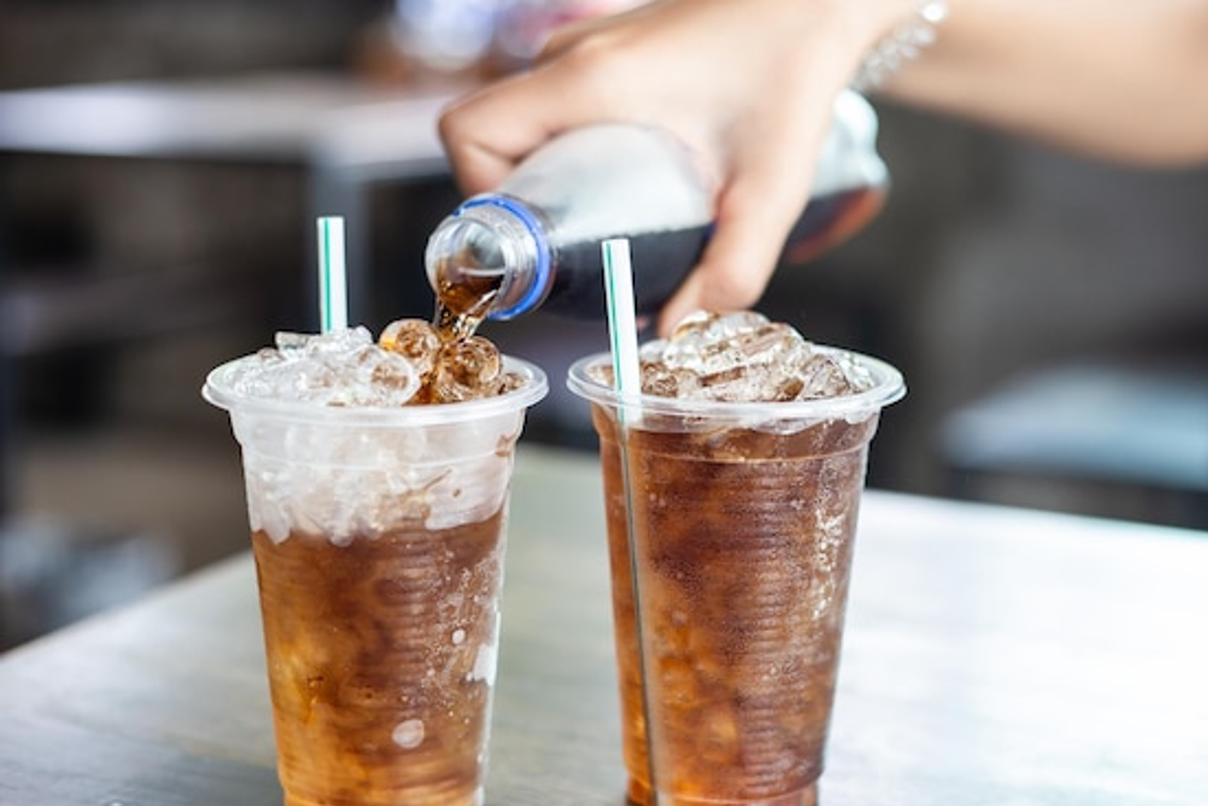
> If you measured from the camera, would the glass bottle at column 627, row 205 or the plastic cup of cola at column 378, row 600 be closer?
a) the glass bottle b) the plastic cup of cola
b) the plastic cup of cola
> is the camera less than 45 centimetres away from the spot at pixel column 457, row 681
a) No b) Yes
a) No
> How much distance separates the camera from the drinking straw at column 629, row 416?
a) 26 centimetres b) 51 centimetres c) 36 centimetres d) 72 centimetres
d) 72 centimetres
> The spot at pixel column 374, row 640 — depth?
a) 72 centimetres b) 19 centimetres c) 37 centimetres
a) 72 centimetres
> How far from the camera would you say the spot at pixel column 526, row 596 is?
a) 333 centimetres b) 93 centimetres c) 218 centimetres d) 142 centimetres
b) 93 centimetres
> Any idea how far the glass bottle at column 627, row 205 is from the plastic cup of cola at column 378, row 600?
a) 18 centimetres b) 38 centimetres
a) 18 centimetres
